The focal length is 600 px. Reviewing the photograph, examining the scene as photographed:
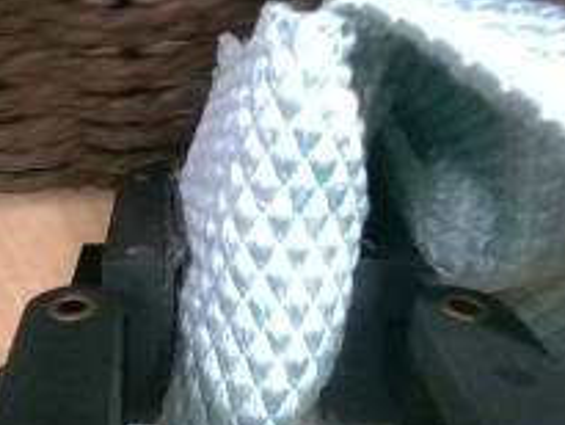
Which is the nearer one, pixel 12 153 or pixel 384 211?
pixel 384 211

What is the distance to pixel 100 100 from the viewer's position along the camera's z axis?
0.105 metres

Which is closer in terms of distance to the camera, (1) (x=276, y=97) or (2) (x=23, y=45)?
(1) (x=276, y=97)

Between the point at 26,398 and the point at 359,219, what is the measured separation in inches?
1.64

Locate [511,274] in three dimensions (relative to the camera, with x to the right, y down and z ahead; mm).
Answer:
(29, 8, 84)

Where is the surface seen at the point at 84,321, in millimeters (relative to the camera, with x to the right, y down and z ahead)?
(-23, 13, 67)

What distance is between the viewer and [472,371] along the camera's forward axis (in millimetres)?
66

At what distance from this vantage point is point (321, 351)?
72 mm

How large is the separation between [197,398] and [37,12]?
6.0cm

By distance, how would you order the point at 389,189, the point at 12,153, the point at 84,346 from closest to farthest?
the point at 84,346
the point at 389,189
the point at 12,153

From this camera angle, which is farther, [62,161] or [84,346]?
[62,161]

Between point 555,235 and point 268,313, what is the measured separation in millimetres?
36

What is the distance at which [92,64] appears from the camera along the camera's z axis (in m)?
0.096

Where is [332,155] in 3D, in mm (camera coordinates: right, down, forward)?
(5, -6, 69)

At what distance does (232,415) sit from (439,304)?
0.028 meters

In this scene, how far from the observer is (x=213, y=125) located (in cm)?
7.4

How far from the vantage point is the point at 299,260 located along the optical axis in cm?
7.0

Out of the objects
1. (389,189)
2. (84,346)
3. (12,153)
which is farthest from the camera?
(12,153)

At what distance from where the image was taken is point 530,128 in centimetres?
6.6

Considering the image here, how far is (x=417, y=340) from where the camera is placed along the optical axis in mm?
73

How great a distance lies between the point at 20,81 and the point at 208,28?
4.3 cm

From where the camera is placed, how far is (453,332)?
2.82 inches
